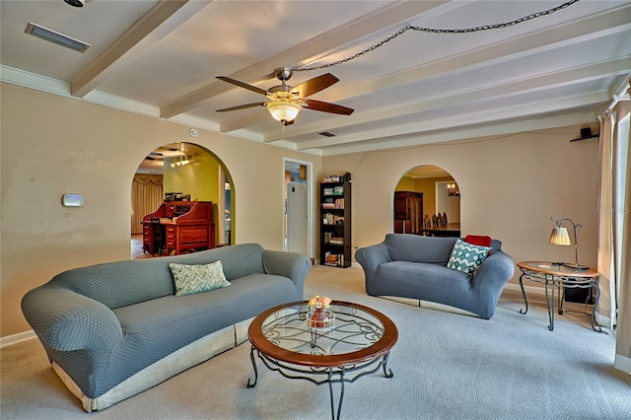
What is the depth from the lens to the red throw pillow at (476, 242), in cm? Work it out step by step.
Edges: (463, 238), (491, 253)
True span parallel to the image plane ≈ 41.1 cm
Span in the image = √((491 − 463)² + (253 − 238)²) = 32 px
Focal length ≈ 300 px
Depth = focal length × true span / span in the image = 300 × 41.1 / 32 = 385.3 cm
